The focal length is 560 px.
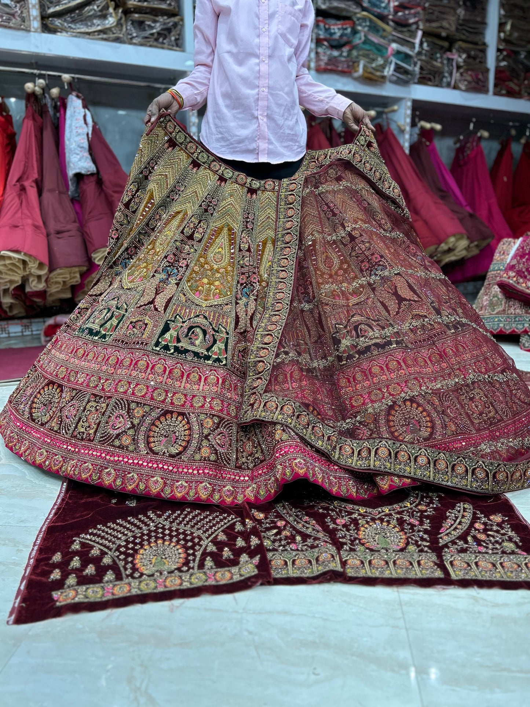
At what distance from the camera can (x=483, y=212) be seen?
4223 millimetres

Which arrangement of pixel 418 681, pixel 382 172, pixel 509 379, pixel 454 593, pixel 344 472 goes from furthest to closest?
pixel 382 172 → pixel 509 379 → pixel 344 472 → pixel 454 593 → pixel 418 681

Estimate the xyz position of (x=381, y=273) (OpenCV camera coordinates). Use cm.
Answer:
(33, -23, 158)

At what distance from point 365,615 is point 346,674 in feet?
0.46

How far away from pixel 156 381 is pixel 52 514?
38 cm

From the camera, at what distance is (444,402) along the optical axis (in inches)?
54.6

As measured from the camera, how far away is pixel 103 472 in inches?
51.6

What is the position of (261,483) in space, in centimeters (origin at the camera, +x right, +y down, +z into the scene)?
(-1, 29, 128)

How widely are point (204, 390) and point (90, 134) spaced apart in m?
2.26

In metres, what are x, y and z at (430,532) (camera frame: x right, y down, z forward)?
(0.34, 0.37, 1.15)

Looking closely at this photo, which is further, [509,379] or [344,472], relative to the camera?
[509,379]

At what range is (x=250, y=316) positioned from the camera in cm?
153

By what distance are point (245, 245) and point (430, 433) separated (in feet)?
2.41

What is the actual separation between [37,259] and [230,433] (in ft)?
6.22

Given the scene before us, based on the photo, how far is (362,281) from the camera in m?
1.58

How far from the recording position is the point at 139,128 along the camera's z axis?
369cm

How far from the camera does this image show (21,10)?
9.53 feet

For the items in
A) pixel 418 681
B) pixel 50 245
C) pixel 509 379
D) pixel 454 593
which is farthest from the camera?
pixel 50 245

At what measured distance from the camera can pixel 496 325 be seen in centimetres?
317

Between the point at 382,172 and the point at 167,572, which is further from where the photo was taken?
the point at 382,172

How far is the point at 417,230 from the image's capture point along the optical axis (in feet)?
12.2

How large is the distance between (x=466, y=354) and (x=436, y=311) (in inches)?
5.7

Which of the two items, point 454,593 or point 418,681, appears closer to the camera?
point 418,681
